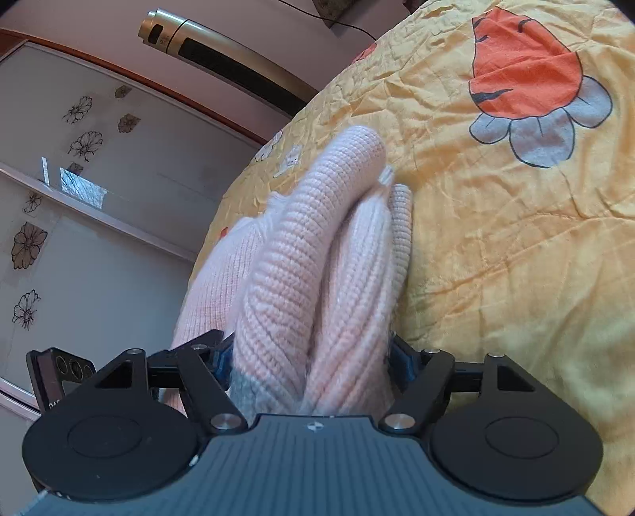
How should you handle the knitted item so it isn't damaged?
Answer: Hold it gently but securely across several folds, and avoid pulling on single strands so the knit doesn't snag or stretch.
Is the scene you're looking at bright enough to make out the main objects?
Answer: Yes, the scene is lit well enough to make out the main objects clearly.
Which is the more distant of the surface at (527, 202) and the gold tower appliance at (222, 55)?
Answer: The gold tower appliance at (222, 55).
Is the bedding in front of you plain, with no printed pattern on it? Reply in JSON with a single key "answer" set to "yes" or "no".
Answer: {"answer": "no"}
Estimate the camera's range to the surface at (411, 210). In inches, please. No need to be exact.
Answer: Depth: 7 inches.
